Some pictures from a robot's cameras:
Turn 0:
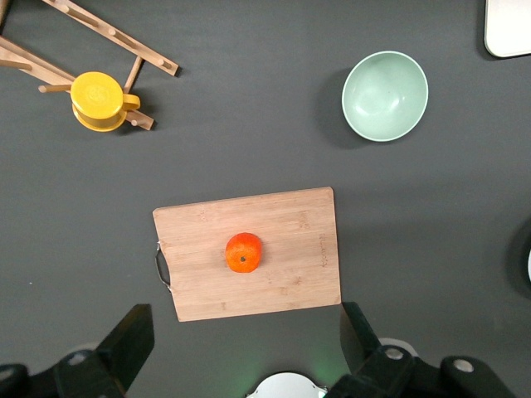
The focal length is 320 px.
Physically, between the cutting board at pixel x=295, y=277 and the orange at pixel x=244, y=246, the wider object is the cutting board.
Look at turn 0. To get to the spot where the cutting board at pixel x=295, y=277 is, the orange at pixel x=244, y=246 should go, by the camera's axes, 94 mm to the right, 69 mm down and 71 mm forward.
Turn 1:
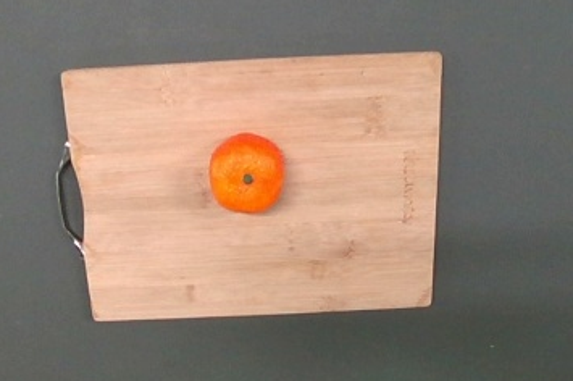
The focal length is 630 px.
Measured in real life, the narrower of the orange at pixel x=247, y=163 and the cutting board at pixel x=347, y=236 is the orange.
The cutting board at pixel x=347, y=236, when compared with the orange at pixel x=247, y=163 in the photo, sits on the right.
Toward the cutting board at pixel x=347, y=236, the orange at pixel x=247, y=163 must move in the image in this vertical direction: down.
